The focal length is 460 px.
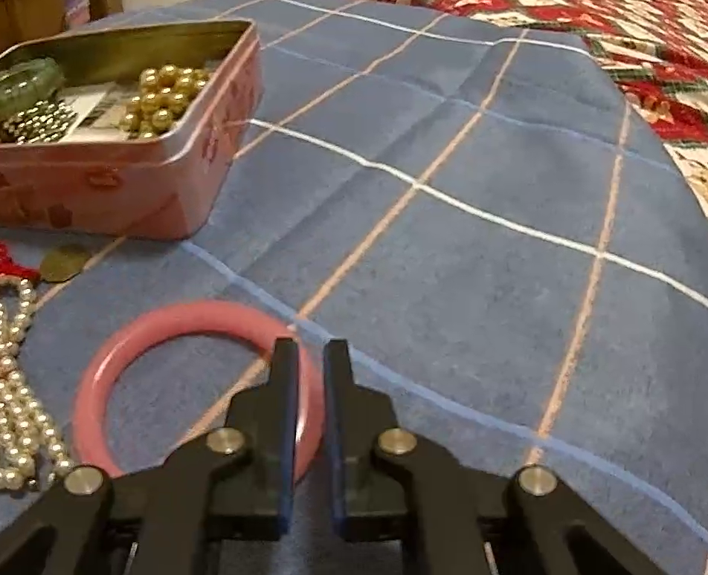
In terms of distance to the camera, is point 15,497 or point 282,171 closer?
point 15,497

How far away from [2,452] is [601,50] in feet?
1.645

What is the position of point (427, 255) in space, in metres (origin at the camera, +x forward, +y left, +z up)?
(0.177, -0.029, 0.012)

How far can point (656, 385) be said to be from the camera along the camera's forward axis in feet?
0.427

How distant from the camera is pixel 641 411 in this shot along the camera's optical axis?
124 millimetres

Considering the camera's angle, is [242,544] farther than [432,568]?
Yes

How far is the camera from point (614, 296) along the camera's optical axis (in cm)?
15.7

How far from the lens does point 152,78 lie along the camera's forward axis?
0.201 metres

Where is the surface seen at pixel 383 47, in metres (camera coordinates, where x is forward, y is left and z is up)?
(0.315, -0.026, 0.182)

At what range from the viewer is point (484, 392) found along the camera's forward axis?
0.136 metres

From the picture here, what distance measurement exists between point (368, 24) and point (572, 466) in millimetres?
361

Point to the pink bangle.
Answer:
(170, 333)

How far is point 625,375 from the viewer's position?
5.28 inches

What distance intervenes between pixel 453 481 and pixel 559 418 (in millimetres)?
71

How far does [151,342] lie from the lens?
0.473 feet

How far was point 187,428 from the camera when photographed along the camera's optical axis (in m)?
0.127

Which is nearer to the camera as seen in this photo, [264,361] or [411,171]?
[264,361]

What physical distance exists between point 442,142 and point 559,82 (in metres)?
0.107
